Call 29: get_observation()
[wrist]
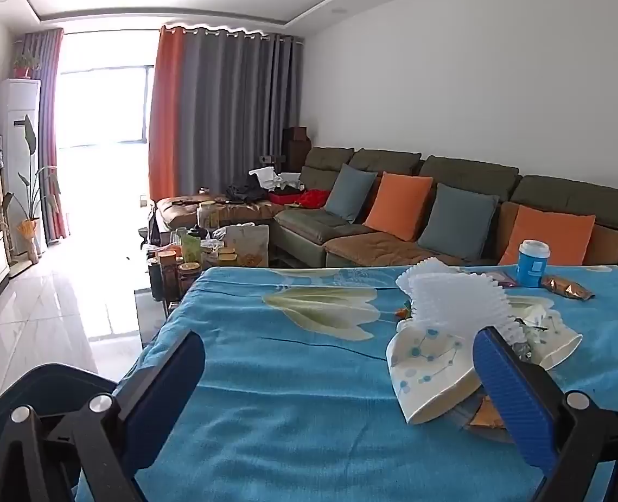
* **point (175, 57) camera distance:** 3.2 m
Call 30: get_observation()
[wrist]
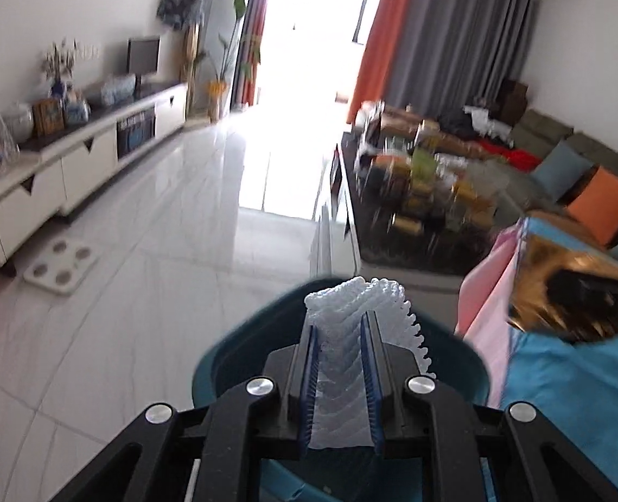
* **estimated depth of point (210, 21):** 2.6 m
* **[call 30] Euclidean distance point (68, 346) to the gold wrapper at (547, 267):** 1.2 m
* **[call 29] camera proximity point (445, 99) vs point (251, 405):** point (251, 405)
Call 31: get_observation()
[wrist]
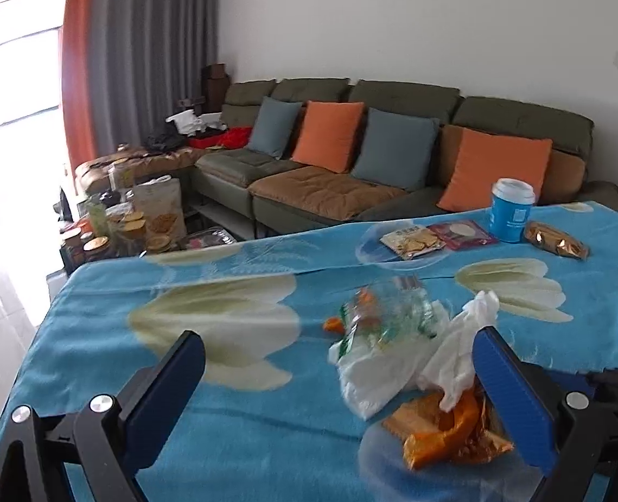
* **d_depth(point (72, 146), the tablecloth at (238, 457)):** 2.6 m
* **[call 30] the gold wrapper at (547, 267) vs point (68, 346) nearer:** the gold wrapper at (547, 267)
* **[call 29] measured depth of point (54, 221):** 3.0 m
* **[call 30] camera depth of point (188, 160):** 2.2 m
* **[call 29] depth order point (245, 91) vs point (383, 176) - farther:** point (245, 91)
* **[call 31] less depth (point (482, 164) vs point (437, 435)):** point (437, 435)
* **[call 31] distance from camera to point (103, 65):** 2.7 m
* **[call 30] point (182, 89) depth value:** 2.5 m
